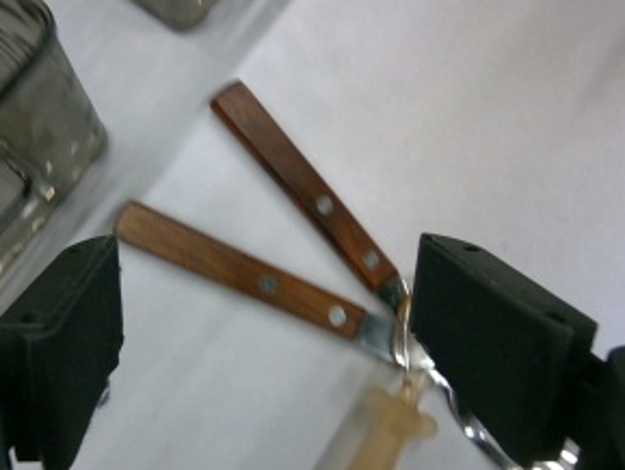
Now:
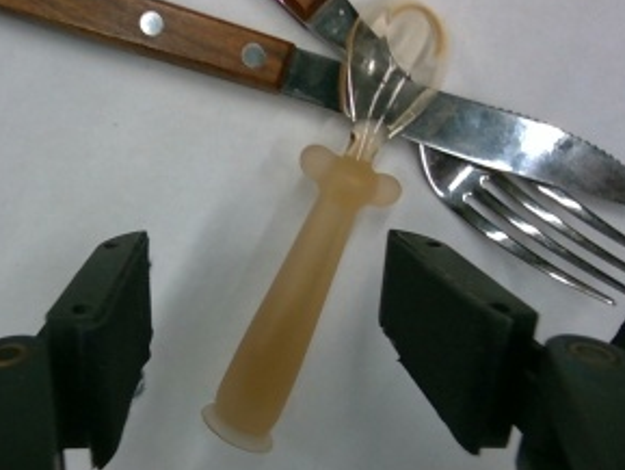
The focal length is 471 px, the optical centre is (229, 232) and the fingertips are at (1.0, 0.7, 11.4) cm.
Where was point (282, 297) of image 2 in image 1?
out of view
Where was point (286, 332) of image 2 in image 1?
out of view
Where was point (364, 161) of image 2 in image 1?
[412, 405]
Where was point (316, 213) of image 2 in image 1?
[373, 435]
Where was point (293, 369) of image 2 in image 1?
out of view
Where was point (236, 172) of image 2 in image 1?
[312, 392]
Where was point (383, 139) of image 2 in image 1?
[426, 387]
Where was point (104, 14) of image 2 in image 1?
[235, 273]
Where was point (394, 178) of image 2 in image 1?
[432, 417]
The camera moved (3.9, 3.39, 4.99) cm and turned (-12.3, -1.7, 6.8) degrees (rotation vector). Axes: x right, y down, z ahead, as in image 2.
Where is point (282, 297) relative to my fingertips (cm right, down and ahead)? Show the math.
Same point in image 1: out of view, so can't triangulate
Estimated depth ~ 12.3 cm
Right of the camera = (x - centre x) * depth / focal length = (282 - 229) * 12.3 / 471 = 1.4 cm
Down from the camera = (y - centre y) * depth / focal length = (297 - 232) * 12.3 / 471 = 1.7 cm
Offset = (right, down, depth) - fingertips = (1.4, 1.7, 12.3) - (1.0, 0.7, 11.4) = (0.4, 1.0, 0.9) cm
Would the fingertips close on that exact spot? maybe
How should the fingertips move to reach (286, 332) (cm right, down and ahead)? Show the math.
Same point in image 1: out of view, so can't triangulate
Estimated depth ~ 12.3 cm
Right of the camera = (x - centre x) * depth / focal length = (286 - 229) * 12.3 / 471 = 1.5 cm
Down from the camera = (y - centre y) * depth / focal length = (332 - 232) * 12.3 / 471 = 2.6 cm
Offset = (right, down, depth) - fingertips = (1.5, 2.6, 12.3) - (1.0, 0.7, 11.4) = (0.5, 1.9, 0.9) cm
Would the fingertips close on that exact spot? no
